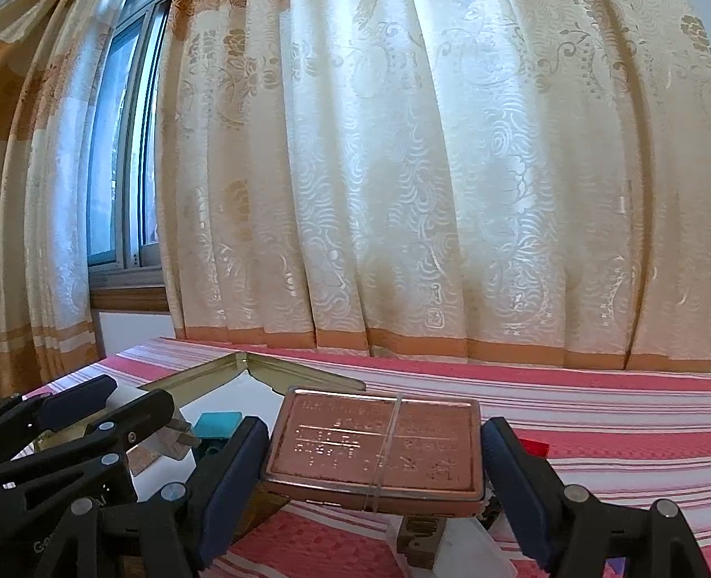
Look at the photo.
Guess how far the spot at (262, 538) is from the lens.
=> 7.2 inches
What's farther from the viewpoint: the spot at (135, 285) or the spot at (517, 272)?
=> The spot at (135, 285)
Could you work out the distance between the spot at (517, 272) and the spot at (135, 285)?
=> 34.7 inches
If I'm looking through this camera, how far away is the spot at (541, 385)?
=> 15.6 inches
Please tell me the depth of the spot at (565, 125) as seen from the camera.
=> 15.8 inches
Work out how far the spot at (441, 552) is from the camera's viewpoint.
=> 5.7 inches
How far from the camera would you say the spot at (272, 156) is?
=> 20.6 inches
